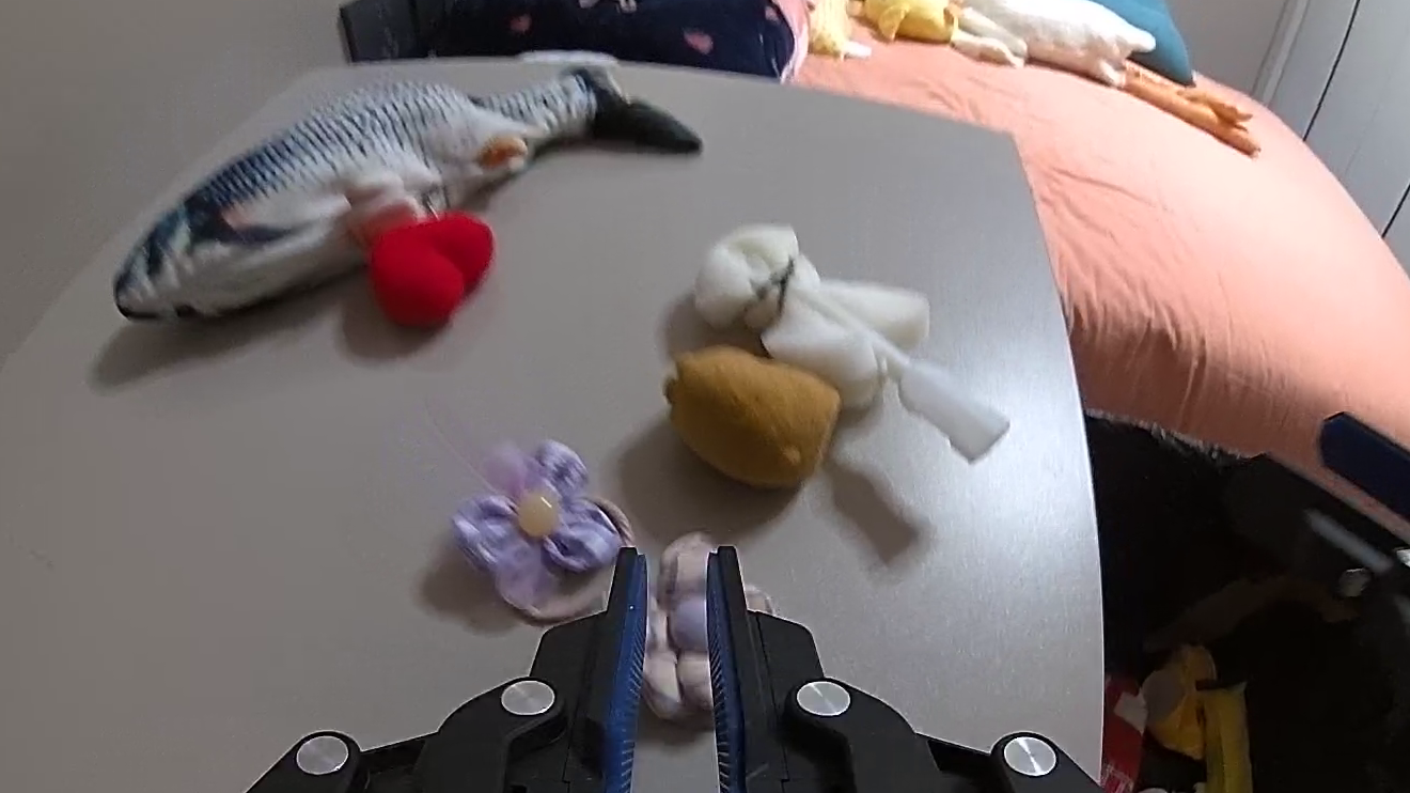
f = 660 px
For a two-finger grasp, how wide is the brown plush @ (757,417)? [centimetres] ~3.1 cm
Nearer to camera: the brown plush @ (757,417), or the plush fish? the brown plush
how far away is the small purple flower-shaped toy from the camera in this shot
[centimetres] ~15.7 cm
